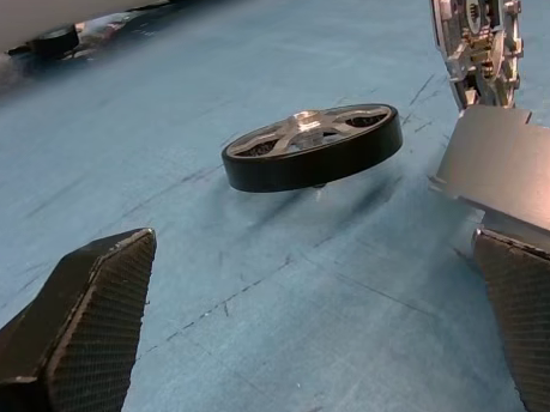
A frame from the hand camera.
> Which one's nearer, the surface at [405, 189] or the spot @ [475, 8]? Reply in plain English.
The spot @ [475, 8] is closest.
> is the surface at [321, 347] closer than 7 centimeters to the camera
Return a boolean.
False
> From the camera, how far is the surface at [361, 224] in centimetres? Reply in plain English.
Close to 19.7 centimeters.
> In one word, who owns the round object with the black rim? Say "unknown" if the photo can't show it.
Unknown
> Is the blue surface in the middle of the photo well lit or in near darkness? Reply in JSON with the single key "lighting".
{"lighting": "well lit"}
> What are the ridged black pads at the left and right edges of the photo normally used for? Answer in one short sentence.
They are normally used to grip and hold objects.
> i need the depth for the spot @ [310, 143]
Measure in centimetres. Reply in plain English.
That's 18.7 centimeters.
